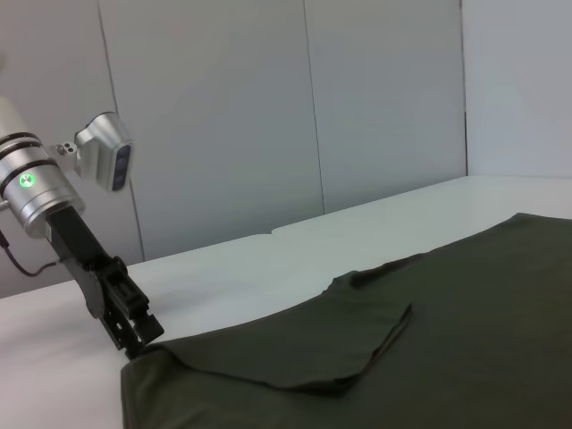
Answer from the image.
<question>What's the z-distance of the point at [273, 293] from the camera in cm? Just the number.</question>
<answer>67.2</answer>
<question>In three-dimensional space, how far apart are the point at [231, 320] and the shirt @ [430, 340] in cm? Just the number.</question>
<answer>22.6</answer>
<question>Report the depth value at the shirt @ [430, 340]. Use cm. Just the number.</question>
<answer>48.0</answer>
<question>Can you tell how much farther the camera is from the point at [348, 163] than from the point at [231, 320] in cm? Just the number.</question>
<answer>60.3</answer>
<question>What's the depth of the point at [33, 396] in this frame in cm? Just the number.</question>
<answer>48.4</answer>
